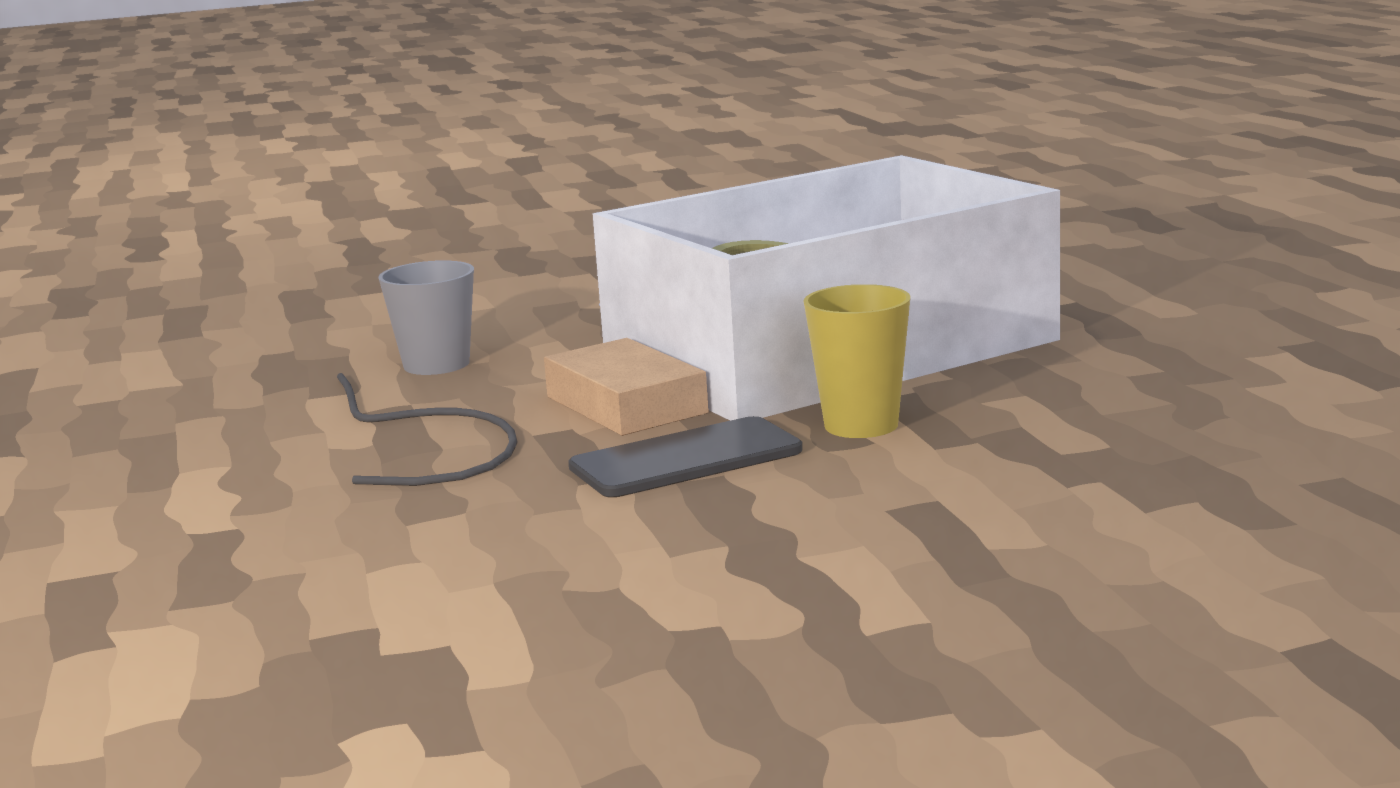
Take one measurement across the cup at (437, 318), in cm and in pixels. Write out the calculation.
True size ≈ 6.3 cm
Edge pixels: (390, 318), (471, 318)
Apparent size = 471 − 390 = 81 px
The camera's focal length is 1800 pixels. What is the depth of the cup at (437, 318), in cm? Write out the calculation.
Depth = focal length × true size ÷ apparent size = 1800 × 6.3 ÷ 81 = 140.0 cm
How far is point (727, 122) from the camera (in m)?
2.439
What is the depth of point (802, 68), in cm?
286.1
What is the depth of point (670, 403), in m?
1.284
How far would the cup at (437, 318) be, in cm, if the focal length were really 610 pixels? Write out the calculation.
Depth = focal length × true size ÷ apparent size = 610 × 6.3 ÷ 81 = 47.4 cm
